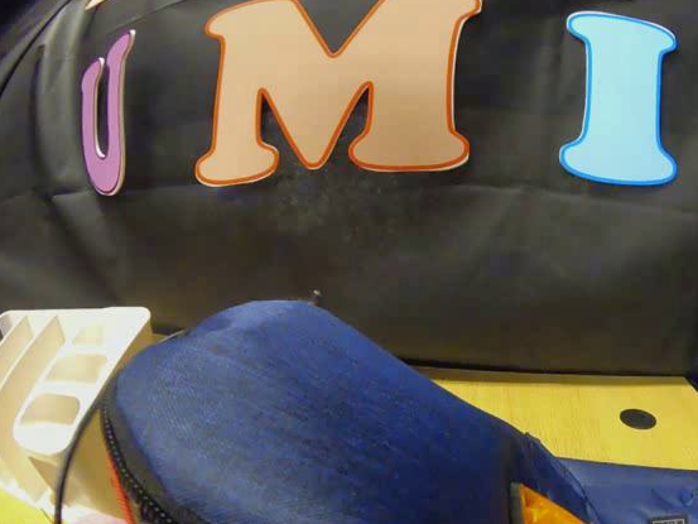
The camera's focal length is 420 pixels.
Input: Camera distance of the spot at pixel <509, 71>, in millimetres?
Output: 441 millimetres
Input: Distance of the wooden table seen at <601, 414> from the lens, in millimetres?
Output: 389 millimetres
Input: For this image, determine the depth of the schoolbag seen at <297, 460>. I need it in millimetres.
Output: 95 millimetres
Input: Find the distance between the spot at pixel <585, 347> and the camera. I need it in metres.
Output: 0.487 metres
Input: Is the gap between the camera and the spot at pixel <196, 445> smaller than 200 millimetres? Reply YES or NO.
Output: YES
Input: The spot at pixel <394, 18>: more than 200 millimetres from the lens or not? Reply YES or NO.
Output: YES
